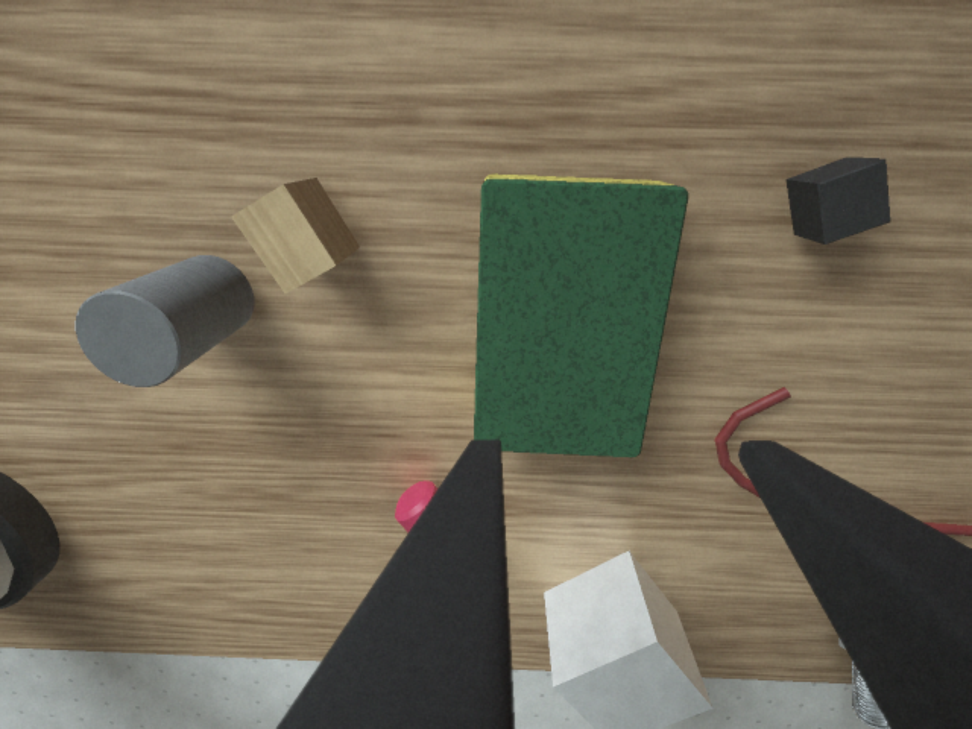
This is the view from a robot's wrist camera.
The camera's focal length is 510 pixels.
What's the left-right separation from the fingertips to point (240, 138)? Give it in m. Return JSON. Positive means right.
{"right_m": -0.122}

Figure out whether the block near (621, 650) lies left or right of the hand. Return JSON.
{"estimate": "right"}

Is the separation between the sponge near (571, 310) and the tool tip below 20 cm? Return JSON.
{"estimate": true}

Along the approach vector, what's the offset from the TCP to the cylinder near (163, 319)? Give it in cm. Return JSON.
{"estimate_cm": 6.3}

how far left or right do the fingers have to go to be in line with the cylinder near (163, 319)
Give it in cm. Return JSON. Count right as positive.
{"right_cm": -13.2}

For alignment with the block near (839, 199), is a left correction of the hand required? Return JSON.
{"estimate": false}

